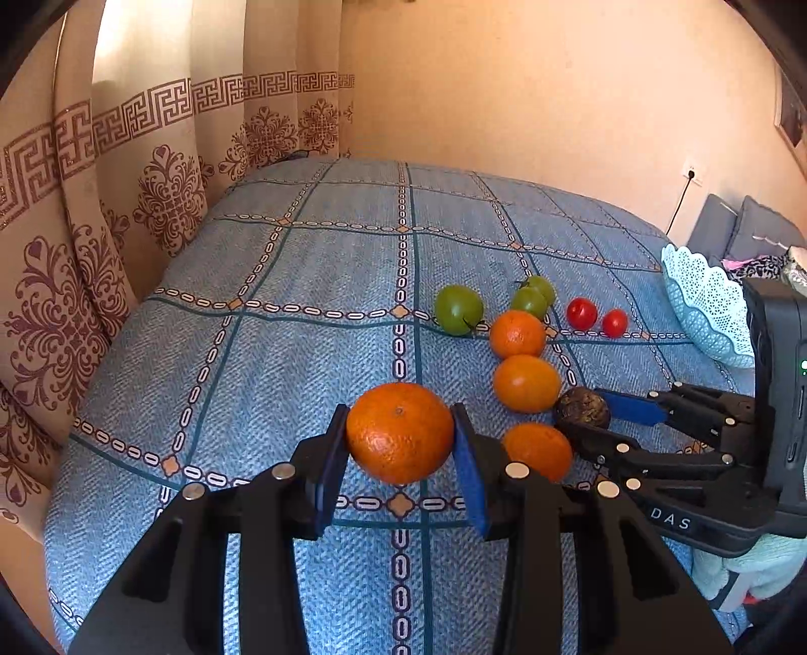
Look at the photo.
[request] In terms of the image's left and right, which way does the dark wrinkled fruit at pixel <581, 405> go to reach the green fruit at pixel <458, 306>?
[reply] Left.
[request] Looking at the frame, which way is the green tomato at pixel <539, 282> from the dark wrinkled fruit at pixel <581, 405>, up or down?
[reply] Up.
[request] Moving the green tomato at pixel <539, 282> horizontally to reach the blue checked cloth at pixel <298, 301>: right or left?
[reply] Left.
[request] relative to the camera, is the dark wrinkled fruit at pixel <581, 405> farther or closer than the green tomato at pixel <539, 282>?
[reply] Closer.
